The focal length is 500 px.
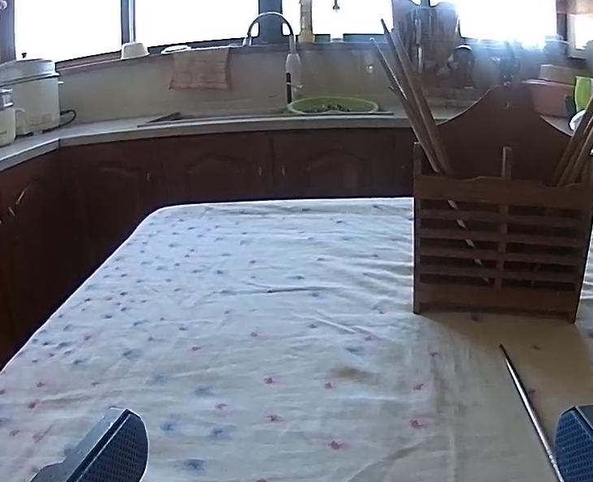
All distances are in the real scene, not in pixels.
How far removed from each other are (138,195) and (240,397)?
1343 millimetres

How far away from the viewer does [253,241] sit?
23.30 inches

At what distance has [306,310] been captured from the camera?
41.4 centimetres

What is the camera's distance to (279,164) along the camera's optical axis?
1.489 meters

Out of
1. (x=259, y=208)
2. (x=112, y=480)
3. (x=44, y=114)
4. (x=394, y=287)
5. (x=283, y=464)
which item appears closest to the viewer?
(x=112, y=480)

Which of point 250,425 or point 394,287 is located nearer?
point 250,425

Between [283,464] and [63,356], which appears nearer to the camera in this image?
[283,464]

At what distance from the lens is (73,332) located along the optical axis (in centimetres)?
38.9

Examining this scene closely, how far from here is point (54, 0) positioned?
6.635 feet

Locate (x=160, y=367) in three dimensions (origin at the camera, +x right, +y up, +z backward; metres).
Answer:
(-0.098, -0.088, -0.340)

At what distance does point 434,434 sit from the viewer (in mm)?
260

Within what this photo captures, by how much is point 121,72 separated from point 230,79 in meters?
0.498

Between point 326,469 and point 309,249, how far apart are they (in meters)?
0.332

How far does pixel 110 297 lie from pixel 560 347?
39.5 cm

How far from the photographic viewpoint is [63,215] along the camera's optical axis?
5.080ft

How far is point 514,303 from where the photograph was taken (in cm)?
38.0

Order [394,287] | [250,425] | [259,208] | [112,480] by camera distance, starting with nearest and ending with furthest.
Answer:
[112,480] → [250,425] → [394,287] → [259,208]

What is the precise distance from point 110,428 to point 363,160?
1.428 metres

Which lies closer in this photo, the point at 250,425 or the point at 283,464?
the point at 283,464

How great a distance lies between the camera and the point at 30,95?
5.506 feet

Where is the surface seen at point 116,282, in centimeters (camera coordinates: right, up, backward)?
(-18.5, -4.0, -49.0)

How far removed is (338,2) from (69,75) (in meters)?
1.207

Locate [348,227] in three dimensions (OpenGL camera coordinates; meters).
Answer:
(0.064, 0.017, -0.614)
